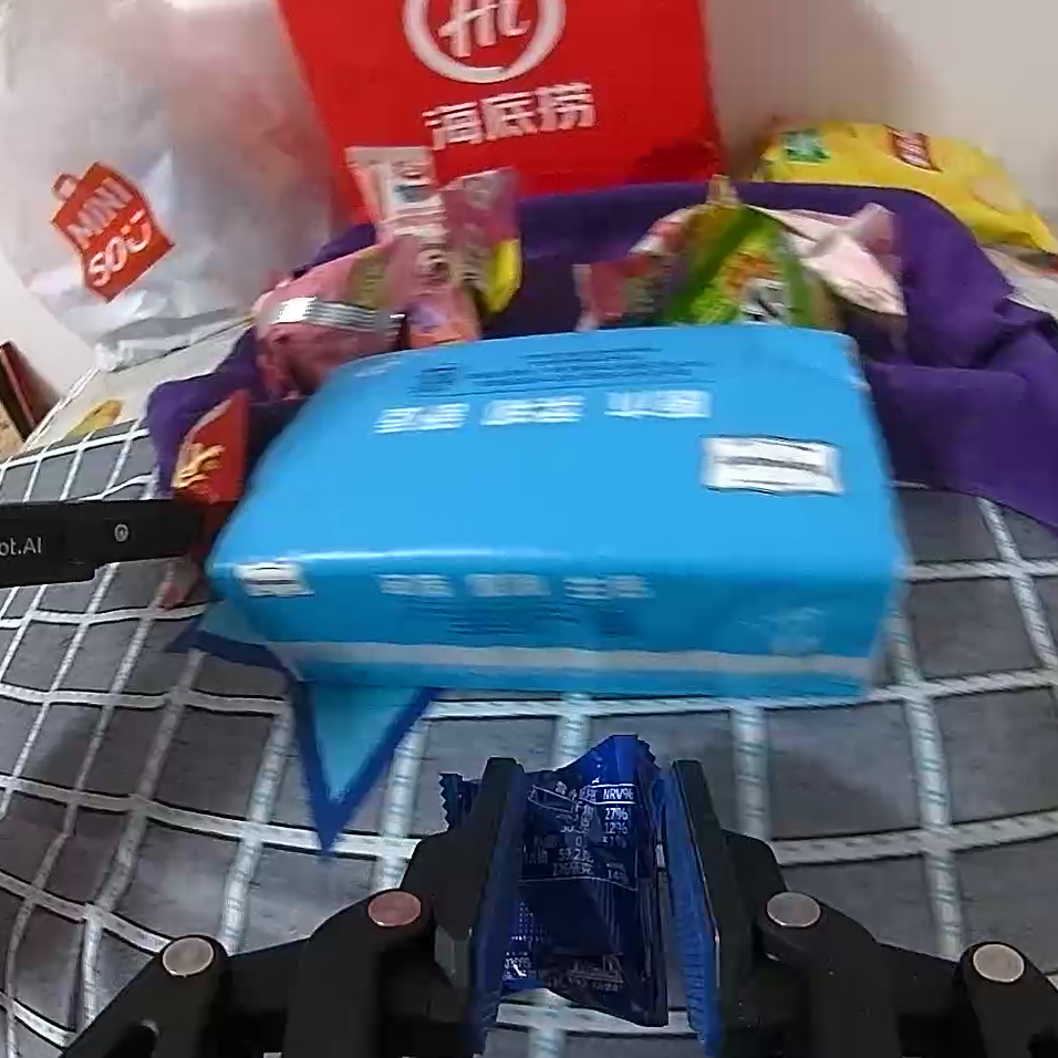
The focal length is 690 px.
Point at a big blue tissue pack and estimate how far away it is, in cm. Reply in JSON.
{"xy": [620, 510], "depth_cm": 13.2}
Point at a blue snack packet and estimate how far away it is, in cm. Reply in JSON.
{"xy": [589, 940], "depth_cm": 10.1}
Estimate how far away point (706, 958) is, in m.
0.07
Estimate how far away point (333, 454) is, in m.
0.16
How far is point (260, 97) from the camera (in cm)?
31.9
